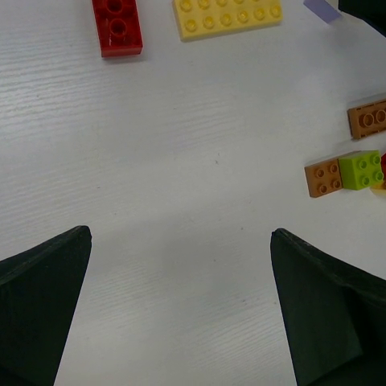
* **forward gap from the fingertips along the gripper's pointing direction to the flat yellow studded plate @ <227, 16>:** 204 millimetres
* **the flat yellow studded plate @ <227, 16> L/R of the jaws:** Right
